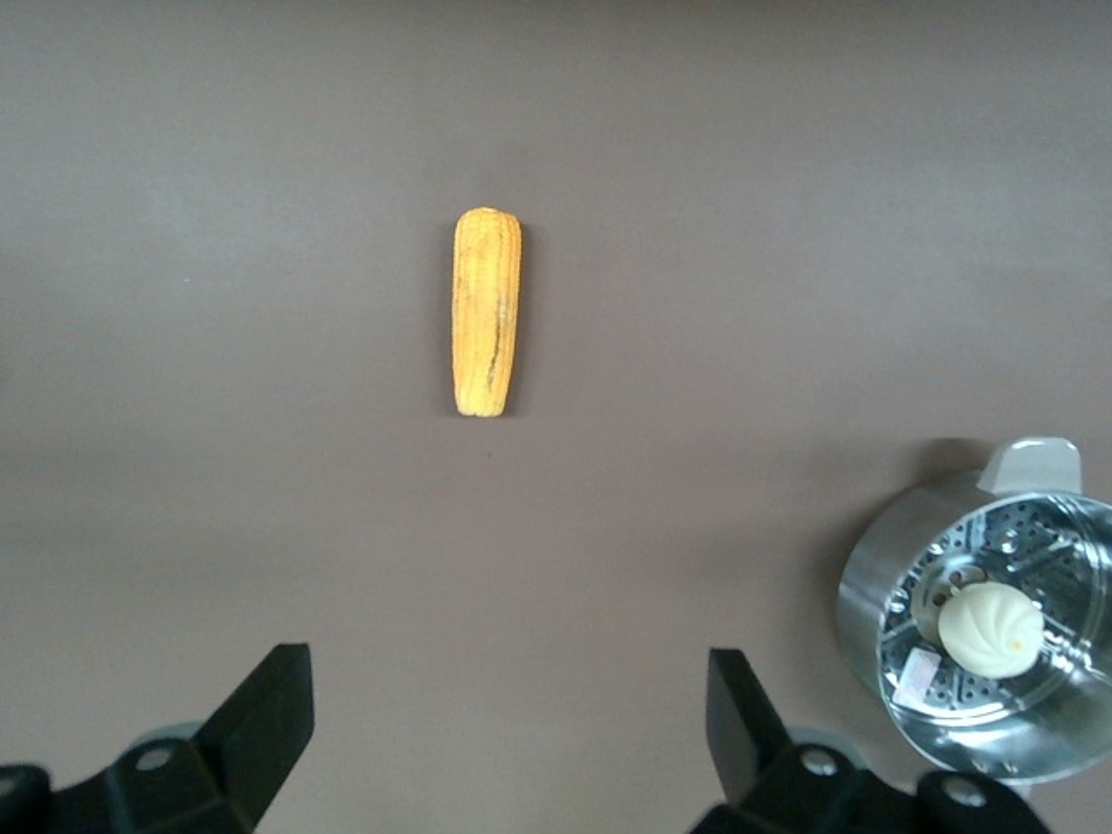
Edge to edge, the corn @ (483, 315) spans 4.9cm.
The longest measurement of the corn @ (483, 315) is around 15.4cm.
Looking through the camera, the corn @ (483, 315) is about 49.5cm away.
